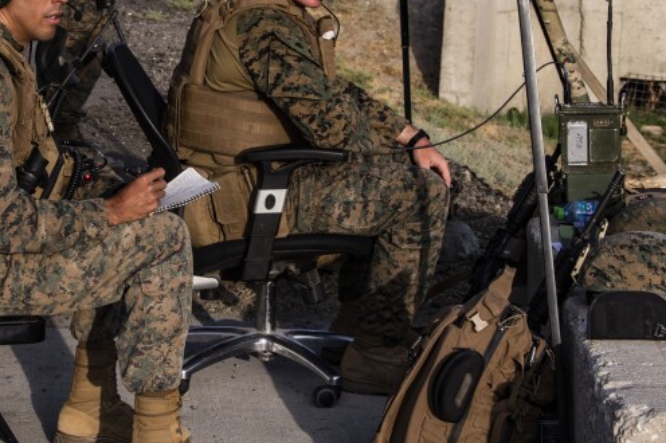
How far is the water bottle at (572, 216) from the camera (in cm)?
489.1
